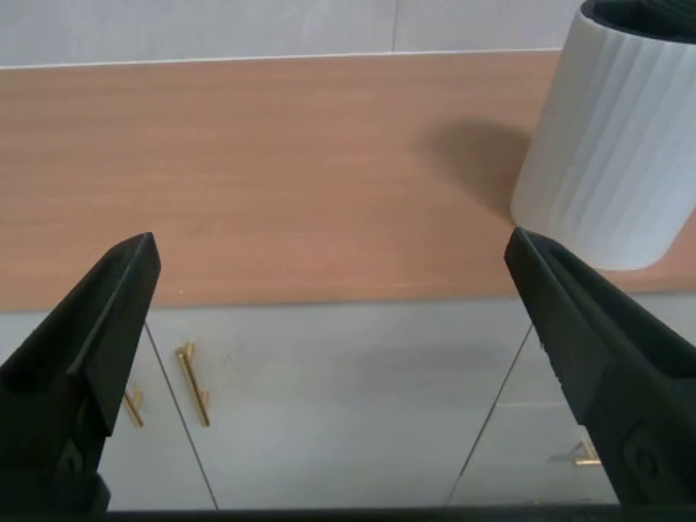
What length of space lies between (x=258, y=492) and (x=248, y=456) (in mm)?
174

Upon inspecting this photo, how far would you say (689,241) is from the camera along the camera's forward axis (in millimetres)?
464

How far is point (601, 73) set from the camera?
338mm

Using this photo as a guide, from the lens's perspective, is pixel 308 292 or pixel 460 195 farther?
pixel 460 195

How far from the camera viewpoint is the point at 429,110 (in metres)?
0.66

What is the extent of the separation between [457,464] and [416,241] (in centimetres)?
45.0

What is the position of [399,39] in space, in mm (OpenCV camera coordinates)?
(86, -377, 820)

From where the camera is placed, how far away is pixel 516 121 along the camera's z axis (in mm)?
641

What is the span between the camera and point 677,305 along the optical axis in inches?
18.33

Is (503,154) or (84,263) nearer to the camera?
(84,263)

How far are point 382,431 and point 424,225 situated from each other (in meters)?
0.30

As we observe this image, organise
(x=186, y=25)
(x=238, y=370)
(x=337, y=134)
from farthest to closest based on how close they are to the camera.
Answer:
(x=186, y=25) → (x=337, y=134) → (x=238, y=370)

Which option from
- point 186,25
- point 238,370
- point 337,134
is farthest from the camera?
point 186,25

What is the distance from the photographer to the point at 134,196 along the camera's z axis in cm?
49.4

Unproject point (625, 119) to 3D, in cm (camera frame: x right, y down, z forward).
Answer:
(18.8, -9.6, 34.1)

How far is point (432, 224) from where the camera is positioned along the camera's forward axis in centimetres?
46.7

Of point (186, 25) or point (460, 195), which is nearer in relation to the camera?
point (460, 195)

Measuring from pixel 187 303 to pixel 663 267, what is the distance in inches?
16.21

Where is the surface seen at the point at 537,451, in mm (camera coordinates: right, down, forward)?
(274, 279, 712)

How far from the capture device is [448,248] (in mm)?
442

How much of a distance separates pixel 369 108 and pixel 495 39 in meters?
0.33

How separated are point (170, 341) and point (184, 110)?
0.36 metres

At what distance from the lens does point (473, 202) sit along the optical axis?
49.8cm
